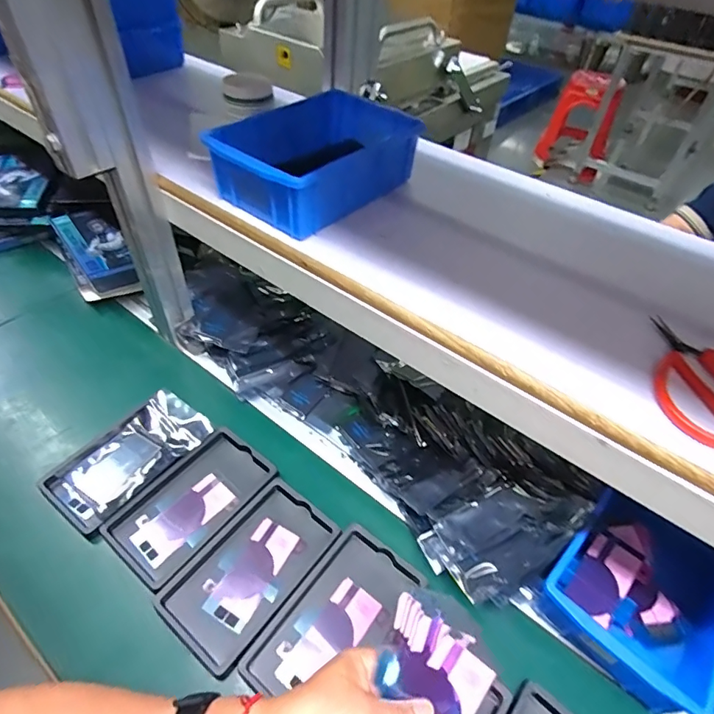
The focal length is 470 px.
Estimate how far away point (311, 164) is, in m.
0.445
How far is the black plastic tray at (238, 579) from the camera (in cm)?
44.6
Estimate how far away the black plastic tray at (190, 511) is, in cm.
48.7
